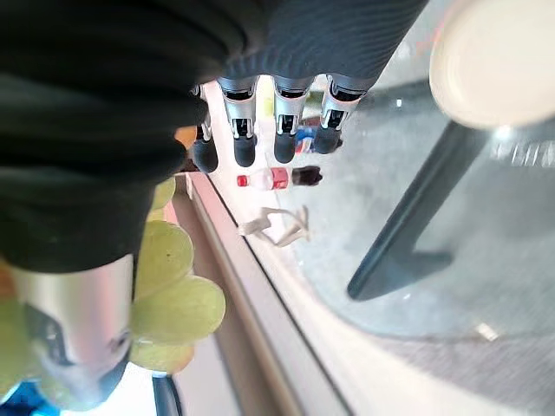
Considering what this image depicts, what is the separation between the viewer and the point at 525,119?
327 millimetres

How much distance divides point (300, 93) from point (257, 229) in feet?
2.125

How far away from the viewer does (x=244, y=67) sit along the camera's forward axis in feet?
0.317

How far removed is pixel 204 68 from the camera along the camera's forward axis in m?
0.060

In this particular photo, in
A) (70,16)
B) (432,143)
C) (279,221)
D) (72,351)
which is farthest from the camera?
(279,221)

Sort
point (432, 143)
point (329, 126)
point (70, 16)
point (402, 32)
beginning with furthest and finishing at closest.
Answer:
point (432, 143) > point (329, 126) > point (402, 32) > point (70, 16)

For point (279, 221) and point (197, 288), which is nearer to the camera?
point (197, 288)

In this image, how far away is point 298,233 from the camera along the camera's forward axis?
82.4 centimetres

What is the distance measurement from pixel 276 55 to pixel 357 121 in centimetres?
58.6

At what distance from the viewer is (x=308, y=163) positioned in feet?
2.421

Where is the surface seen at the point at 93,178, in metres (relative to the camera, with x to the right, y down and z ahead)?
(-0.029, -0.008, 0.047)

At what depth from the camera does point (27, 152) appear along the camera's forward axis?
43 mm

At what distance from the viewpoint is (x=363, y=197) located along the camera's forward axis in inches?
25.43

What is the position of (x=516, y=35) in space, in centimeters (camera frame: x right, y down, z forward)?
(30.3, -22.8, 32.3)

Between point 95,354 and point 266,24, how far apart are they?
9.1 centimetres

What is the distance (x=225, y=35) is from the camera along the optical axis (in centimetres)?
5.9

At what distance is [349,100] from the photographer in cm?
13.5

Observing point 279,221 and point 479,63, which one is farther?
point 279,221

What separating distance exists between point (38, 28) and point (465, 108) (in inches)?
18.51

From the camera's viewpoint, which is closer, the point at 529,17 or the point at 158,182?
the point at 158,182

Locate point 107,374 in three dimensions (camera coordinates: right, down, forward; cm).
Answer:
(-4.0, 3.9, 7.0)
